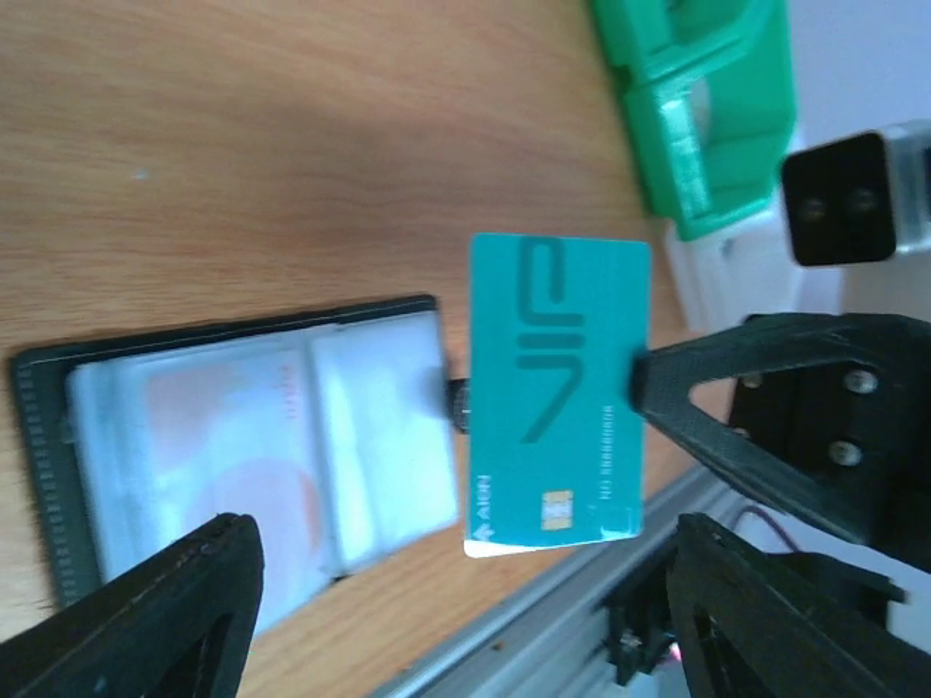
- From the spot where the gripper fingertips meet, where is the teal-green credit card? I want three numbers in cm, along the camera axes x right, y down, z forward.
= (2.6, -4.5, 5.8)
